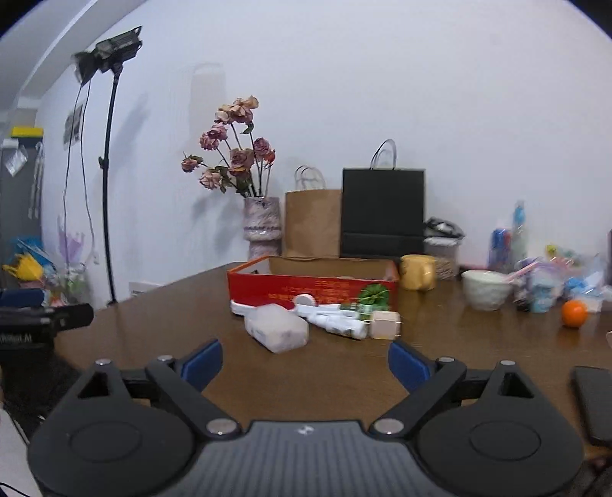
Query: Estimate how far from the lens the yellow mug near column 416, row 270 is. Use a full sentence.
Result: The camera sees the yellow mug near column 416, row 270 at a depth of 26.7 in.
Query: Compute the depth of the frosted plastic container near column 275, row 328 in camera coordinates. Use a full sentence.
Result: In this image, the depth of the frosted plastic container near column 275, row 328 is roughly 15.2 in.
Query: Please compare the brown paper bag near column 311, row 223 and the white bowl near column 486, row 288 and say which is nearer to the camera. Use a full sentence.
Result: In the depth comparison of the brown paper bag near column 311, row 223 and the white bowl near column 486, row 288, the closer one is the white bowl.
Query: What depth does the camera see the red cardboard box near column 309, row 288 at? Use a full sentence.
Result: The distance from the camera to the red cardboard box near column 309, row 288 is 20.9 in.
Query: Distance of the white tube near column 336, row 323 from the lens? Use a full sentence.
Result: In camera coordinates, the white tube near column 336, row 323 has a depth of 17.2 in.
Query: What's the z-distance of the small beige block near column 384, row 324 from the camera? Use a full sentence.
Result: The small beige block near column 384, row 324 appears at a camera distance of 16.5 in.
